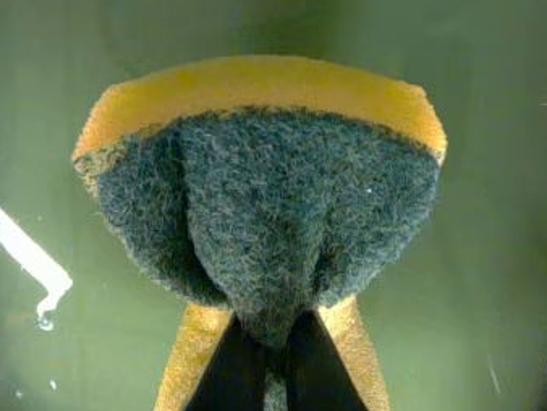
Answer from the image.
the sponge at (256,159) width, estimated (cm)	5.7
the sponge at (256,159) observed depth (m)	0.080
